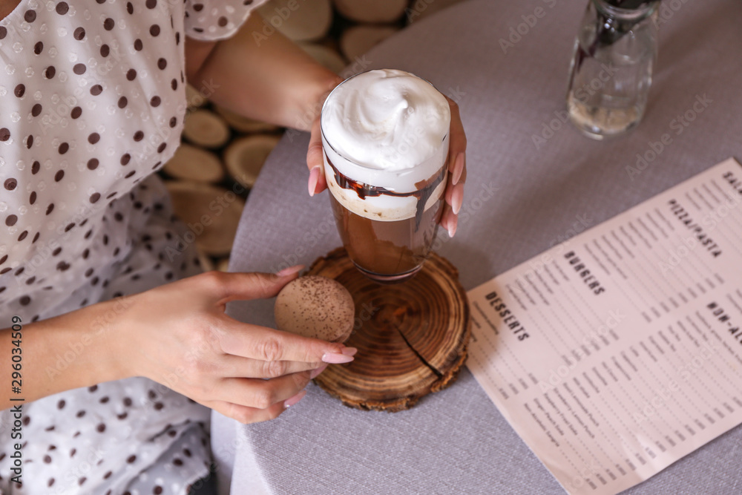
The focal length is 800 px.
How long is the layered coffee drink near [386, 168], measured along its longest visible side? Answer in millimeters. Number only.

115

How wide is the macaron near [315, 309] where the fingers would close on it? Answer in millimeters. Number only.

51

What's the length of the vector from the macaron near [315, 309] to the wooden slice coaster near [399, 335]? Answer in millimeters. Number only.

66

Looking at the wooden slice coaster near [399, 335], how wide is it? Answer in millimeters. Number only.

112

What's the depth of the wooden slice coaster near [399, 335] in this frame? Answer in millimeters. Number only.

541

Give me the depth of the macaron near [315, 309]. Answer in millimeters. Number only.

509

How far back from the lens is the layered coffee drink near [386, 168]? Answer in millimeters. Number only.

422

